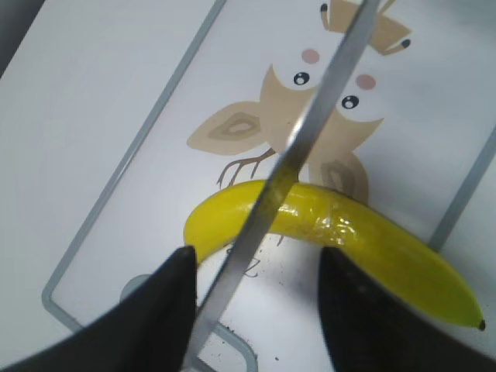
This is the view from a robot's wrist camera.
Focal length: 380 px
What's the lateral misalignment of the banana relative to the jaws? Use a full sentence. The lateral shift required before the jaws line up with the banana is 3.9 centimeters to the right.
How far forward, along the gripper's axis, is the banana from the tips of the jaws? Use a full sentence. Ignoring sideways offset, the banana is ahead of the fingertips along the gripper's pointing direction by 10.9 centimeters.
